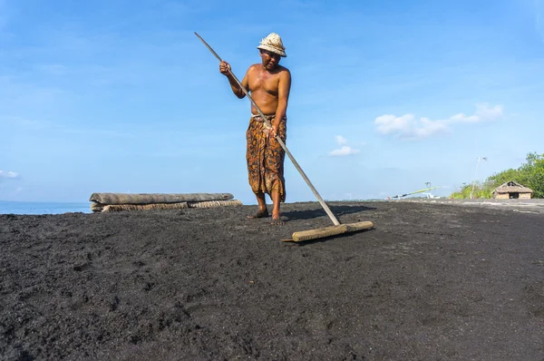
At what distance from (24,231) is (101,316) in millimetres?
2616

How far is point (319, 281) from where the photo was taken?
3.53 metres

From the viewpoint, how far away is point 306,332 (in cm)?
273

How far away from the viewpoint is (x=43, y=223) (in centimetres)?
529

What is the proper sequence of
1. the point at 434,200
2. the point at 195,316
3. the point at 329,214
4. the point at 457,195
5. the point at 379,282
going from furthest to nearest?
the point at 457,195, the point at 434,200, the point at 329,214, the point at 379,282, the point at 195,316

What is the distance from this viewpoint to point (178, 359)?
7.61 feet

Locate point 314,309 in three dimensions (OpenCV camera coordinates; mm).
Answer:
(288, 883, 3033)

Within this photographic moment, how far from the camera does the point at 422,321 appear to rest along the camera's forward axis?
2.99m

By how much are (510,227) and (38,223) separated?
21.0 feet

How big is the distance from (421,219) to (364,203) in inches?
113

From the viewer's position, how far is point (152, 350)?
94.6 inches

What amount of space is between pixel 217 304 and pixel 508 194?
3027 cm

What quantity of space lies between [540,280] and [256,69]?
3.97 metres

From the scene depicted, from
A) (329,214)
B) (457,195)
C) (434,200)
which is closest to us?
(329,214)

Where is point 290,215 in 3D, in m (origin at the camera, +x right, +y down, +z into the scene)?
(0.28, 0.52, 6.66)

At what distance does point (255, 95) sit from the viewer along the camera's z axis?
5840mm

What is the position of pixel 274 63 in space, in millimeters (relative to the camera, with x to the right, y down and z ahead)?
(29, -1472, 5605)

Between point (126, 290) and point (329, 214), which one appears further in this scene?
point (329, 214)

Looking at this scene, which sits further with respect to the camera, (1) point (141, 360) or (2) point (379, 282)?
(2) point (379, 282)

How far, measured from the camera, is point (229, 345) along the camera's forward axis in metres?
2.49

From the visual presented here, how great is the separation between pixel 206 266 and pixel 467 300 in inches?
82.1

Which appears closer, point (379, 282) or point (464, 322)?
point (464, 322)

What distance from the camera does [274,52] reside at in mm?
5469
